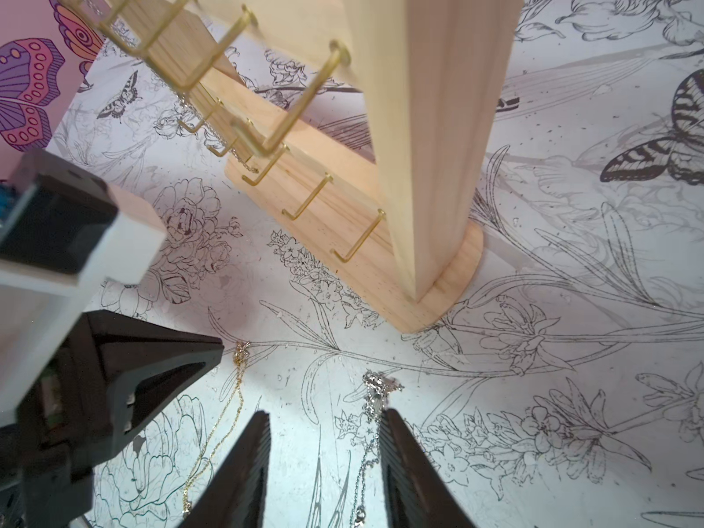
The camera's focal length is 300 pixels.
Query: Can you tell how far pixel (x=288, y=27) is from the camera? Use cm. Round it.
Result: 8 cm.
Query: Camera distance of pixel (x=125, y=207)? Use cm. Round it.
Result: 11 cm.
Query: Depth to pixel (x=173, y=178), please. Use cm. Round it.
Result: 33 cm.
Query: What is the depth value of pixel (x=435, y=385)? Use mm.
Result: 204 mm.
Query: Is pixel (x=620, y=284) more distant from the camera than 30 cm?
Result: No.
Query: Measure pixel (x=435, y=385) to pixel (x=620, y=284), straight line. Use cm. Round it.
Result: 12 cm.
